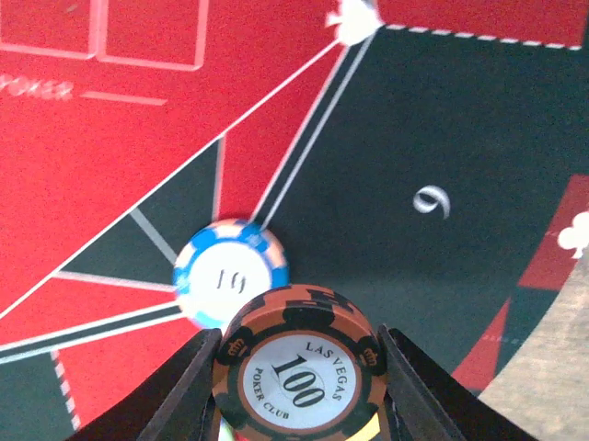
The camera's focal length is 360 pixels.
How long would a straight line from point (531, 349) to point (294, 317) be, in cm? I'd say 11.3 cm.
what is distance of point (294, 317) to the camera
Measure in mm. Around 73 mm.
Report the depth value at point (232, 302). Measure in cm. Around 12.8 cm.
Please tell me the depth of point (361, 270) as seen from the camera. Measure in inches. About 5.2 in from the camera.
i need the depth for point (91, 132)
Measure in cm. The depth is 12.7 cm.
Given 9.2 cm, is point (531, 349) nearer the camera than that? no
